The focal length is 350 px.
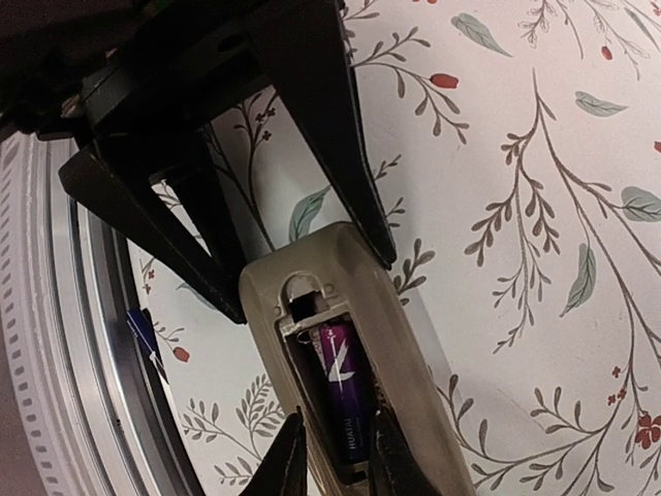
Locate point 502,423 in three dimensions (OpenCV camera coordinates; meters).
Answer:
(0.059, 0.062, 0.102)

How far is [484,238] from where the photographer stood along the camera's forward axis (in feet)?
0.37

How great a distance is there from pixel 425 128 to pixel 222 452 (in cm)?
15.2

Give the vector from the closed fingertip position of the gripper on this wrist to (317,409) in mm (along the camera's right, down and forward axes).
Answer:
(-6, -3, 5)

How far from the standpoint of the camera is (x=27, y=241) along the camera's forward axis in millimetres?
174

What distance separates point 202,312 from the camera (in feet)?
0.44

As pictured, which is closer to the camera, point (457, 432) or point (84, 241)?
point (457, 432)

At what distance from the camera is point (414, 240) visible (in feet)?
0.39

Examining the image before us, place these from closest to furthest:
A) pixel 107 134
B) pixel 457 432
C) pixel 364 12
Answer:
1. pixel 107 134
2. pixel 457 432
3. pixel 364 12

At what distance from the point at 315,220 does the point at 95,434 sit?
16.5 cm

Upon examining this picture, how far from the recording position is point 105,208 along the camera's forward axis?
0.09 meters

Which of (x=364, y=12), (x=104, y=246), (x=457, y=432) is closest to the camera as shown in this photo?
(x=457, y=432)

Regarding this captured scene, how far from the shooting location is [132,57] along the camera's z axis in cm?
6.9

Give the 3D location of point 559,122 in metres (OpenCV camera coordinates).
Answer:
(0.089, -0.048, 0.112)

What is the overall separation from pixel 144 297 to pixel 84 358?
5.0cm

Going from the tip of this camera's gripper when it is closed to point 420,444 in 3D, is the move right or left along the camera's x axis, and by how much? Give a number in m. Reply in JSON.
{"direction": "right", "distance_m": 0.024}

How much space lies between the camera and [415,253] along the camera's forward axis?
119 mm

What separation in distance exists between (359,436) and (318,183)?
8.9 centimetres

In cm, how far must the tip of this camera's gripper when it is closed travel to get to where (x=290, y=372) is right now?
2.1

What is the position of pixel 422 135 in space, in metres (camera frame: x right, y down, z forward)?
(0.034, -0.041, 0.125)

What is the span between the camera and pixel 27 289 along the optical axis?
0.550ft

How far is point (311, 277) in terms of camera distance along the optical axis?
0.10 meters

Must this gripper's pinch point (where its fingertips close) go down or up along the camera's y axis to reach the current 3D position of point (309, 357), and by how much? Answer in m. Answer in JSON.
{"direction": "up", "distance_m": 0.018}

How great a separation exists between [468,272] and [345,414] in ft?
0.20

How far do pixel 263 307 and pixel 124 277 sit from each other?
0.11m

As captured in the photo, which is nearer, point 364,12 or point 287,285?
point 287,285

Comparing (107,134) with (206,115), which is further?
(206,115)
